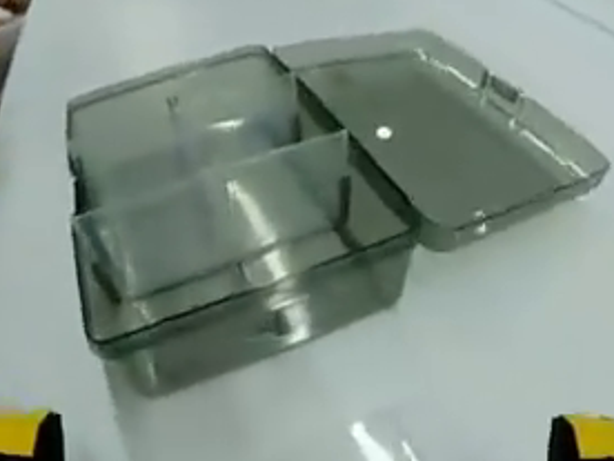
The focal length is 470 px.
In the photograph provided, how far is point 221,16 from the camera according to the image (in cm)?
40.8

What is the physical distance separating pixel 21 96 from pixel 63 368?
0.276 metres

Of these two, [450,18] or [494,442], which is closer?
[494,442]

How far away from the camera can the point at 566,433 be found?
0.090 m

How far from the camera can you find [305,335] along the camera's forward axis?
0.174 meters

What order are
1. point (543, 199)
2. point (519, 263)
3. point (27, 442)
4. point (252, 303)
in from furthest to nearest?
point (519, 263) → point (543, 199) → point (252, 303) → point (27, 442)

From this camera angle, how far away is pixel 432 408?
157 mm

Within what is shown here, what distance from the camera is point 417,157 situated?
211 mm

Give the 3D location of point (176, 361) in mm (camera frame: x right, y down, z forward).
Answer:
(-43, 44, 148)

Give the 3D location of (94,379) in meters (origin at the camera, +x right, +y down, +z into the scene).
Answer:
(-0.085, 0.061, 0.169)

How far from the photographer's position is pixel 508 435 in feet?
0.481

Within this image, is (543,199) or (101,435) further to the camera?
(543,199)

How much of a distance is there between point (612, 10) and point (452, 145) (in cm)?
42.9

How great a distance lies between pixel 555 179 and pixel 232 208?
0.483 ft

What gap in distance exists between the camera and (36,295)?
0.198 m

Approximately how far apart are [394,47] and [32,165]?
249mm

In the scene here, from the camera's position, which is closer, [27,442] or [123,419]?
[27,442]

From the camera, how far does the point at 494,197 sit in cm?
19.1

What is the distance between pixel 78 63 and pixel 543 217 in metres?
0.386

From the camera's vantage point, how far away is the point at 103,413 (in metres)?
0.159

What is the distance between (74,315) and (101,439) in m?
0.062

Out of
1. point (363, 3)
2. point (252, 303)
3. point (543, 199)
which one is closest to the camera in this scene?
point (252, 303)

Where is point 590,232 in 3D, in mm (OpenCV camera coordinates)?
(143, 2, 208)
